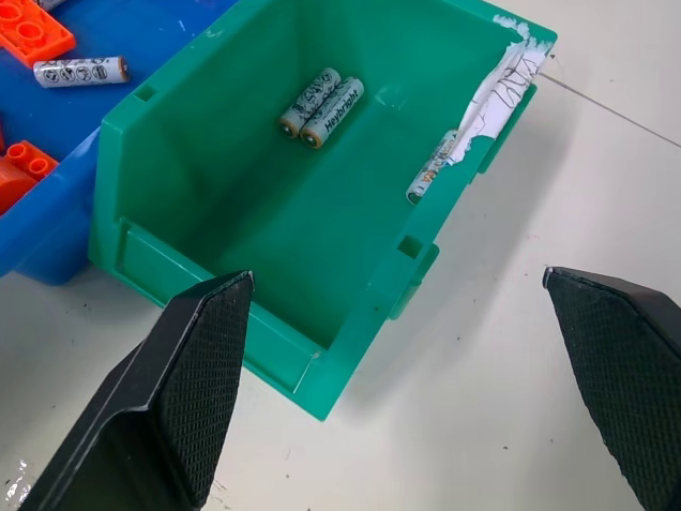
Of the two, the spot at <436, 415> and the spot at <571, 198>, the farther is the spot at <571, 198>.
Measured from the camera, the spot at <399, 397> is 20.1 centimetres away.
The spot at <18, 454> lies at roughly 17.6 centimetres from the camera.
The camera sees the spot at <351, 339> at a depth of 14.5 centimetres.
From the lens, the spot at <438, 481> is about 18.8 centimetres away.
The spot at <677, 161> appears at a camera distance of 28.4 centimetres.
